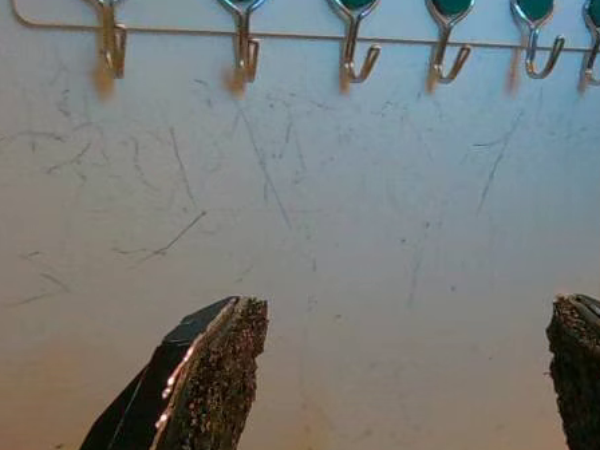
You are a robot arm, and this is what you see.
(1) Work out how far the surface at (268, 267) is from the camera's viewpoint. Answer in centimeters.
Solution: ~21.6 centimeters
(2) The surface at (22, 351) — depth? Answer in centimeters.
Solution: ~19.0 centimeters
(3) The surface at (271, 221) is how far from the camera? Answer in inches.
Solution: ~8.3 inches
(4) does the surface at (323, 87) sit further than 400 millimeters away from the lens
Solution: nope
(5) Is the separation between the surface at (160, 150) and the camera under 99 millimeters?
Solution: nope
